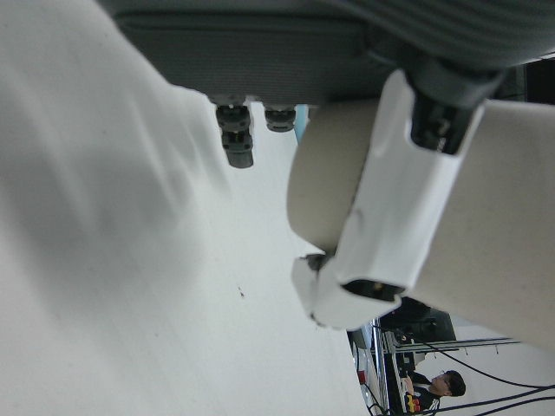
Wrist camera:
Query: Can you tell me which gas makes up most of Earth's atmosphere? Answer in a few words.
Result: Nitrogen, about 78 percent
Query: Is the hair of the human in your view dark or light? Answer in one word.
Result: Dark
Query: How far back from the lens is the point near 347,165?
Result: 3.9 inches
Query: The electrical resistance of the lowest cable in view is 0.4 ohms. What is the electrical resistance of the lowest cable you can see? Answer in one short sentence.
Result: Its electrical resistance is 0.4 ohms.
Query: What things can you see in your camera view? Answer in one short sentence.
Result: I can see a pale flat surface, dark grey and white mechanical parts, a rounded beige object, black cables and a person.
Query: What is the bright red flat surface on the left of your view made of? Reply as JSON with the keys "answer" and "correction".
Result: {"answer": null, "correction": "The flat surface on the left is white or pale grey, not bright red, and its material can't be told from the view."}
